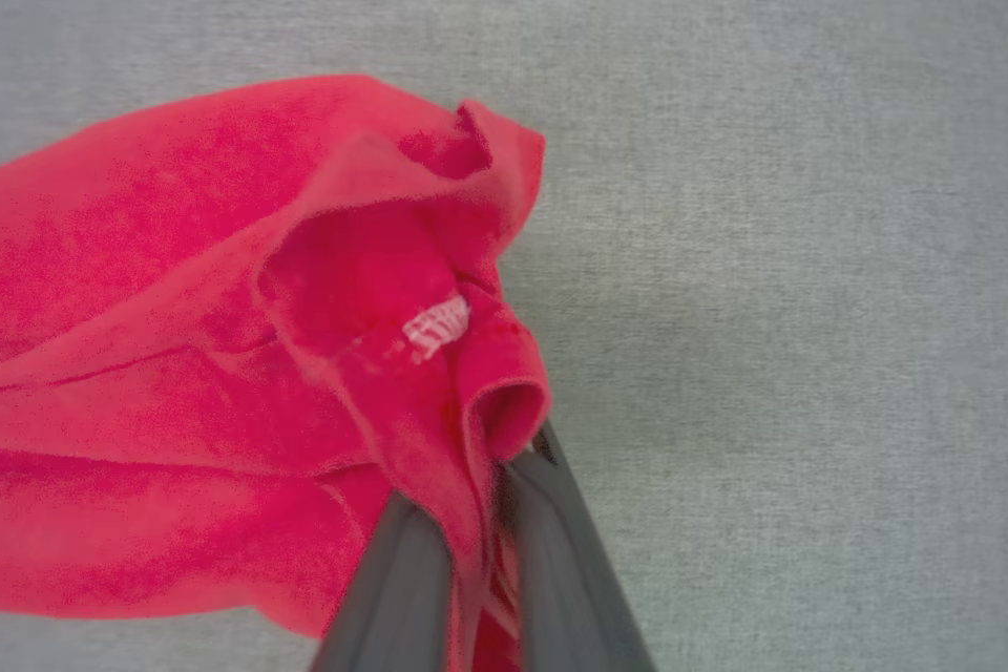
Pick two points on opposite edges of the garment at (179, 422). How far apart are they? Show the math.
True span ≈ 15.1 cm
Opposite edges: (179, 102), (179, 612)
Apparent span = 612 - 102 = 510 px
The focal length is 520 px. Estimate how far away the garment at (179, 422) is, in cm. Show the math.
Depth = focal length · true span / apparent span = 520 · 15.1 / 510 = 15.4 cm
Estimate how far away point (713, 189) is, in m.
0.164
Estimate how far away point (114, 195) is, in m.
0.153
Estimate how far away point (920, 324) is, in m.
0.162
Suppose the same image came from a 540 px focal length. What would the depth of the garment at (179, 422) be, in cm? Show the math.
Depth = focal length · true span / apparent span = 540 · 15.1 / 510 = 16.0 cm
